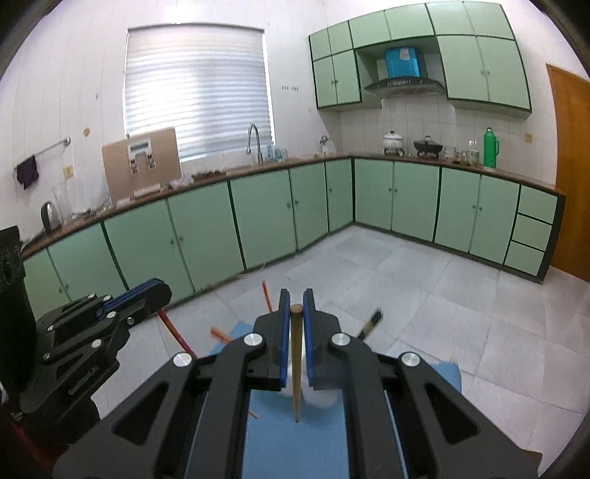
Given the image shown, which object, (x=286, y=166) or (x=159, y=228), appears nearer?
(x=159, y=228)

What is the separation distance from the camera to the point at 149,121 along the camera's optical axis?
1349 millimetres

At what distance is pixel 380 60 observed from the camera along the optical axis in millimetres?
1857

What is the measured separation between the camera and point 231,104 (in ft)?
5.75

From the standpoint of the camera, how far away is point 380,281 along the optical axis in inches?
59.21

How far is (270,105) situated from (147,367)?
7.946 ft

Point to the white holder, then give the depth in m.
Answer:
(317,396), 0.318 m

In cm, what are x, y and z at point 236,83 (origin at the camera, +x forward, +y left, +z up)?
(170.0, 55.9, 149.4)

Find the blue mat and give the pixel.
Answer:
(295, 442)

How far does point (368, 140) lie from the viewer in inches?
97.32

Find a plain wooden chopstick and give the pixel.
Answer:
(296, 365)

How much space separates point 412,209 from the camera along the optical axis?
73.95 inches

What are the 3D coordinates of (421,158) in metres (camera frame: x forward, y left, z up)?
(1.717, -1.132, 0.742)

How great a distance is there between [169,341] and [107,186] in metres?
1.07

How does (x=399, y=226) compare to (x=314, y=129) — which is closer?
(x=399, y=226)

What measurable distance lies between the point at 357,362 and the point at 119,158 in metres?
1.63

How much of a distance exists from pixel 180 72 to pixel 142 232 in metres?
1.42

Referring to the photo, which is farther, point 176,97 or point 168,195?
point 176,97

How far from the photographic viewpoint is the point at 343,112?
257.3 cm

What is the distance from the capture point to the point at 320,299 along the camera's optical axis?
1.40 metres
